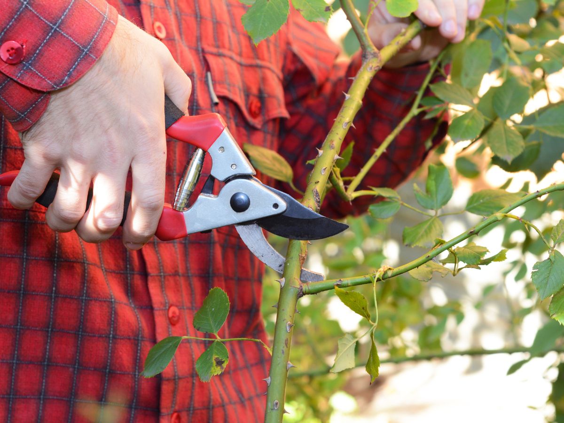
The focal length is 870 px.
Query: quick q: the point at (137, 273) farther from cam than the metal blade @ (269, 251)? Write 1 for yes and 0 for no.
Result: 1
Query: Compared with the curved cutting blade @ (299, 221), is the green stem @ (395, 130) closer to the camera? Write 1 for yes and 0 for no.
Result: 0
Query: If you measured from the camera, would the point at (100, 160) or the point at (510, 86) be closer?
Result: point at (100, 160)
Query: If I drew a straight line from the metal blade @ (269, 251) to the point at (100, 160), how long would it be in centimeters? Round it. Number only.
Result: 11
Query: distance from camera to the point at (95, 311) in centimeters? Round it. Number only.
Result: 55
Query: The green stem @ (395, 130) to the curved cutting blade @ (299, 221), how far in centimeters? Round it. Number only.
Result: 13
